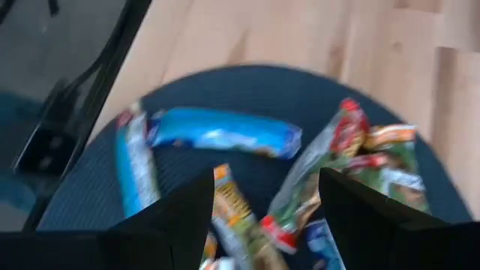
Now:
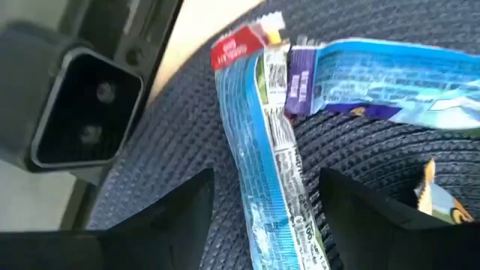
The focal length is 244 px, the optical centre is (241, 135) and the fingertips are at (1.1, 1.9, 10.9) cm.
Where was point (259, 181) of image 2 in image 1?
[128, 178]
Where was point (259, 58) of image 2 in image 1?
[132, 122]
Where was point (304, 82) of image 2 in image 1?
[154, 131]
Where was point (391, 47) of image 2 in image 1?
[190, 111]
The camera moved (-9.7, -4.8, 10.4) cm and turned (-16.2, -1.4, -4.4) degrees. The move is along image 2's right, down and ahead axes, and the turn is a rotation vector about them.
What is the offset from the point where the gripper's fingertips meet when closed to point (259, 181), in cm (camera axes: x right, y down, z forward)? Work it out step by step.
In image 1: (128, 178)
Lens distortion: small
With the camera's turn undone = (128, 178) rotated by (16.2, 1.4, 4.4) degrees = (135, 100)
Shift in x = 135 - 259 = -124 px
Pixels from centre = 135 - 241 = -106 px
Depth = (focal length × move right - pixels from centre × move ahead) / shift = (244 × (-9.7) - (-106) × 10.4) / (-124) = (-2366.8 - (-1102.4)) / (-124) = -1264.4 / (-124) = 10.2 cm
Right of the camera = (x - centre x) × depth / focal length = (259 - 241) × 10.2 / 244 = 0.8 cm
Down from the camera = (y - centre y) × depth / focal length = (181 - 135) × 10.2 / 244 = 1.9 cm
Offset = (right, down, depth) - fingertips = (0.8, 1.9, 10.2) - (1.1, 1.9, 10.9) = (-0.3, 0.0, -0.7) cm
Would the fingertips close on that exact spot? yes
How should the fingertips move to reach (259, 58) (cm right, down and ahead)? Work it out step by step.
In image 1: (132, 122)
Lens distortion: small
With the camera's turn undone = (132, 122) rotated by (16.2, 1.4, 4.4) degrees = (137, 42)
Shift in x = 137 - 259 = -122 px
Pixels from centre = 137 - 241 = -104 px
Depth = (focal length × move right - pixels from centre × move ahead) / shift = (244 × (-9.7) - (-104) × 10.4) / (-122) = (-2366.8 - (-1081.6)) / (-122) = -1285.2 / (-122) = 10.5 cm
Right of the camera = (x - centre x) × depth / focal length = (259 - 241) × 10.5 / 244 = 0.8 cm
Down from the camera = (y - centre y) × depth / focal length = (58 - 135) × 10.5 / 244 = -3.3 cm
Offset = (right, down, depth) - fingertips = (0.8, -3.3, 10.5) - (1.1, 1.9, 10.9) = (-0.3, -5.2, -0.4) cm
Would the fingertips close on that exact spot? no
